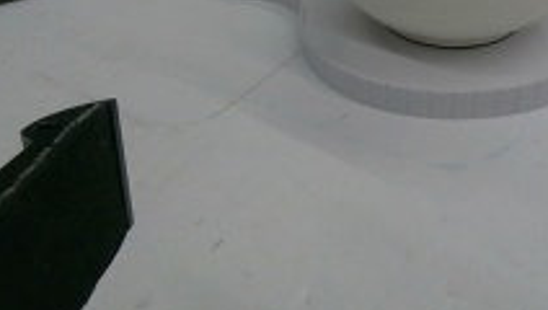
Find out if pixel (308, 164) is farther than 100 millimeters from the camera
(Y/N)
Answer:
Y
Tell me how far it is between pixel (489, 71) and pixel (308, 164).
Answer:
roughly 94 millimeters
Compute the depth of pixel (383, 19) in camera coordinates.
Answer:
roughly 259 millimeters
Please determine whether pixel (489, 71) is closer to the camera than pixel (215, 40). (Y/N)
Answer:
Y
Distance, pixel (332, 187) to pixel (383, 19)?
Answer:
roughly 89 millimeters
